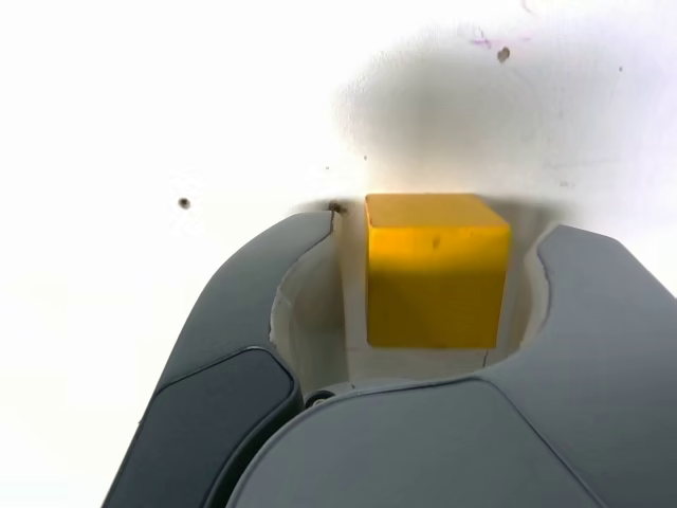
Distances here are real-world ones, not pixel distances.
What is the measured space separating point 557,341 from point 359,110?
103 millimetres

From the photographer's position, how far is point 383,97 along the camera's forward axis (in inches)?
5.58

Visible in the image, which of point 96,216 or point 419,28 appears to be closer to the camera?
point 419,28

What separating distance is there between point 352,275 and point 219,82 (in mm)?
86

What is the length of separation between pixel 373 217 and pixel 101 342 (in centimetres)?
13.8

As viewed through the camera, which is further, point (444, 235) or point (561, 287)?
point (444, 235)

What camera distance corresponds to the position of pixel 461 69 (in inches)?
5.41

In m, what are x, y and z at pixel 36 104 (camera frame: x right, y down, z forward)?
(-0.107, -0.054, 0.147)

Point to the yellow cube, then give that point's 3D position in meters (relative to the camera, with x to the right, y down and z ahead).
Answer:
[436,280], at (0.030, 0.008, 0.124)

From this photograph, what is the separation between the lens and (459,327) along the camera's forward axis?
12.9 centimetres

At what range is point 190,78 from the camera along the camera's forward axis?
0.142 meters

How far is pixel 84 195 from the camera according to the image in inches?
6.23

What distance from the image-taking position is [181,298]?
0.173 metres

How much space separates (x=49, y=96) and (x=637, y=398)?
0.186 m

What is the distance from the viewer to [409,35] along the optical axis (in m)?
0.134

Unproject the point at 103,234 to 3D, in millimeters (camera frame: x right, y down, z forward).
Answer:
(-93, -8, 164)

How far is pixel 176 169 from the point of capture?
0.153 metres

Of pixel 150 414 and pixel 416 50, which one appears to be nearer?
pixel 150 414
